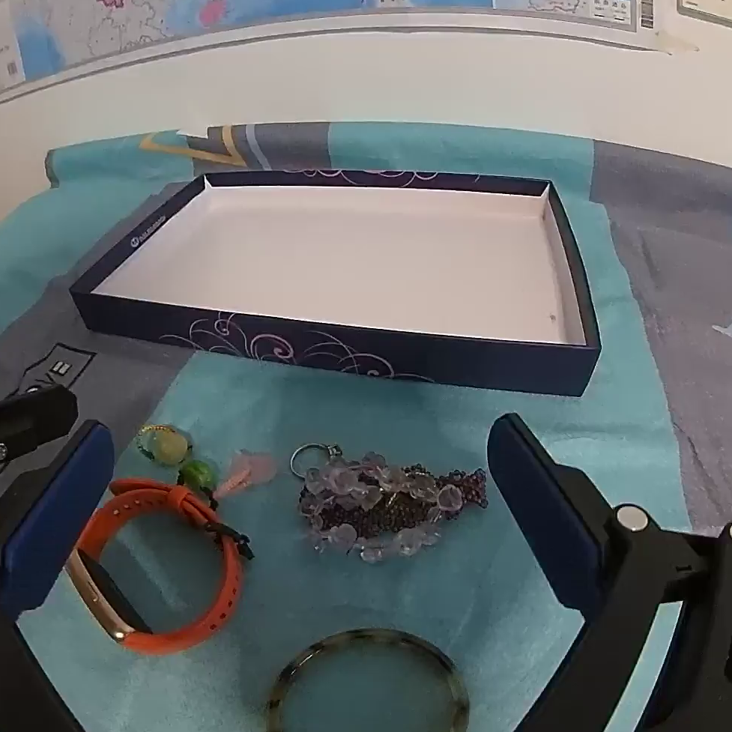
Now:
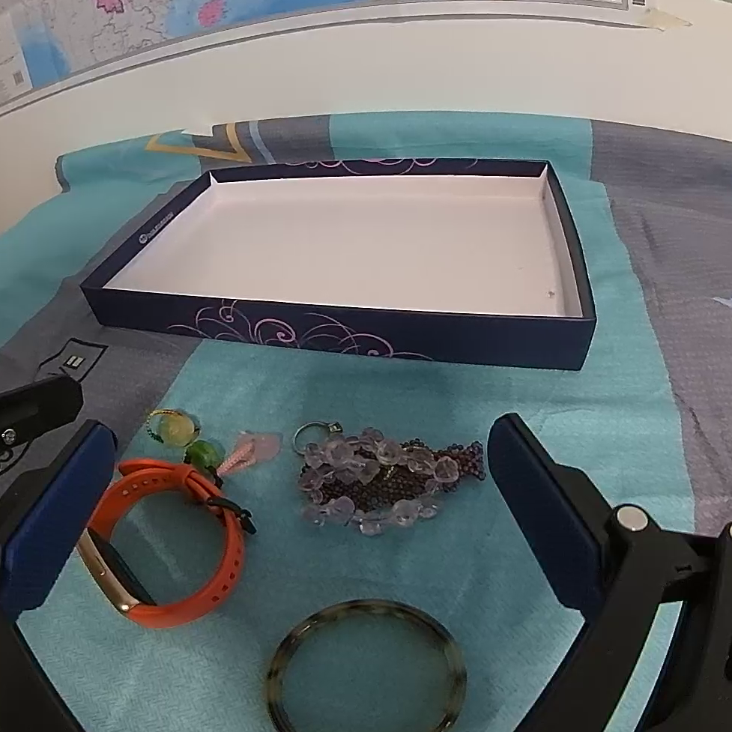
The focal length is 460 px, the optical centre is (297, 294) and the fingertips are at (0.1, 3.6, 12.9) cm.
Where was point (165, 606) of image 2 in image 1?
[161, 633]
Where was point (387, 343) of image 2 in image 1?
[388, 364]
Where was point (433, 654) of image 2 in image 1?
[437, 684]
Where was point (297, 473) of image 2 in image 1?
[296, 497]
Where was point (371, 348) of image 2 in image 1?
[372, 368]
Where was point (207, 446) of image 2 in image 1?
[202, 465]
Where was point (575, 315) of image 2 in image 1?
[578, 341]
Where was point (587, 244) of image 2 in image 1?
[589, 267]
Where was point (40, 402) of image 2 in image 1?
[34, 415]
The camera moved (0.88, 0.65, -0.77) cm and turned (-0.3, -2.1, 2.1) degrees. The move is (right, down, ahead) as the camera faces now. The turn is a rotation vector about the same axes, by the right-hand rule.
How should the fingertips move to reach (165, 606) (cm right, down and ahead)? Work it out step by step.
Same point in image 1: (161, 633)
Lens distortion: noticeable, but triangulation still works here
Corrected for the turn = (161, 633) rotated by (0.3, 2.1, -2.1) degrees = (192, 630)
Parallax in x = 192 - 165 = 27 px
Pixels from centre = 192 - 297 = -105 px
Depth = (focal length × move right - pixels from centre × move ahead) / parallax = (460 × 0.88 - (-105) × (-0.77)) / 27 = (404.8 - 80.85) / 27 = 323.95 / 27 = 12.0 cm
Right of the camera ≈ -4.3 cm
Down from the camera ≈ 10.1 cm
Offset = (right, down, depth) - fingertips = (-4.3, 10.1, 12.0) - (0.1, 3.6, 12.9) = (-4.4, 6.5, -0.9) cm
If I closed now, would that point be between the fingertips? no
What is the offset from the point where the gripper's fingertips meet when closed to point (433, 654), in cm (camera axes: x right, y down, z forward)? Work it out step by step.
Same point in image 1: (437, 684)
Lens distortion: too large to triangulate
Depth by eye ≈ 10.9 cm
Right of the camera ≈ 4.4 cm
Down from the camera ≈ 11.5 cm
Offset = (right, down, depth) - fingertips = (4.4, 11.5, 10.9) - (0.1, 3.6, 12.9) = (4.3, 7.9, -2.0) cm
If I closed now, would that point be between the fingertips? no
